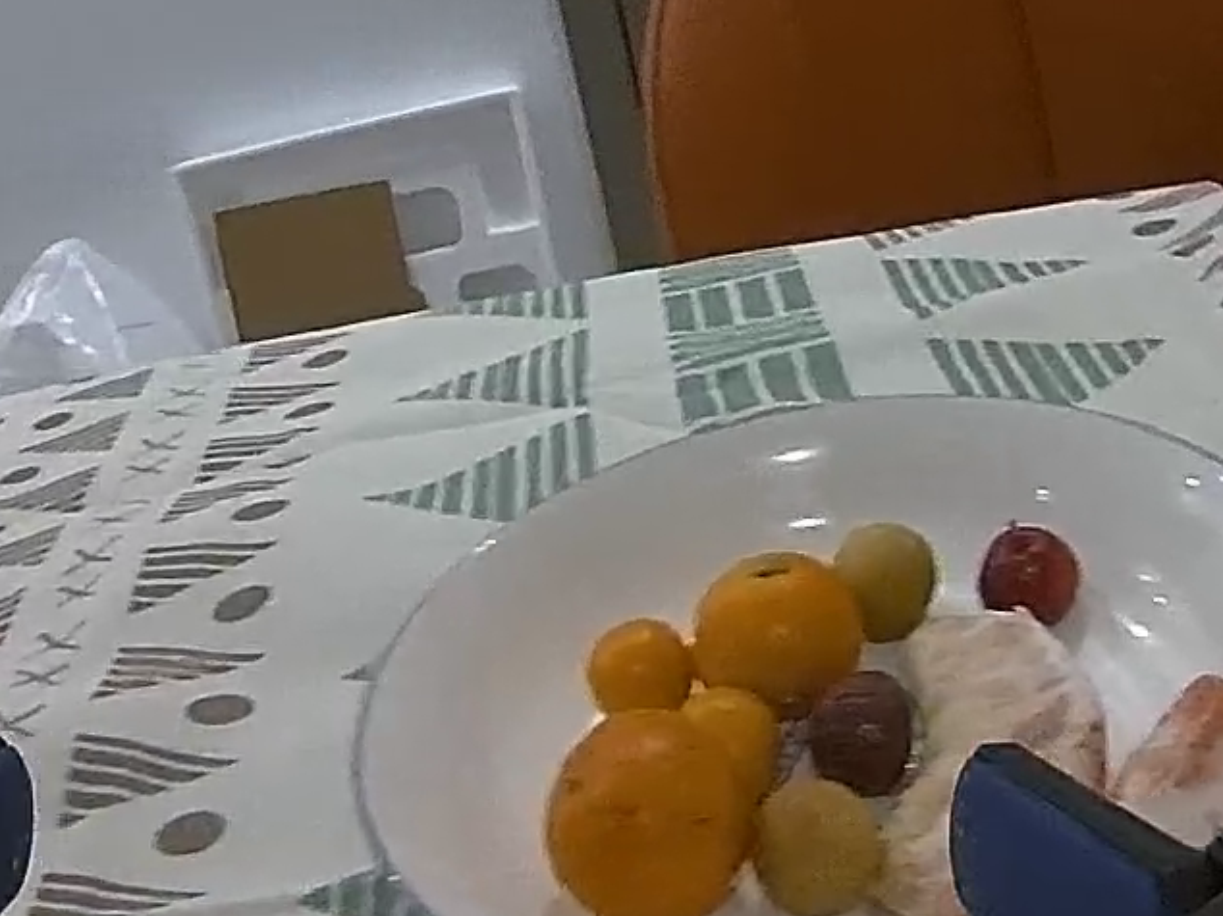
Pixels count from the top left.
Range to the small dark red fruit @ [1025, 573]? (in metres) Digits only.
0.31
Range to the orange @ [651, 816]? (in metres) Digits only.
0.26
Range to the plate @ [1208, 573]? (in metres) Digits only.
0.29
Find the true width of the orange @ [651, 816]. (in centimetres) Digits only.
4
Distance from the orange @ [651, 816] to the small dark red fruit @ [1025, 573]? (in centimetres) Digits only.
11
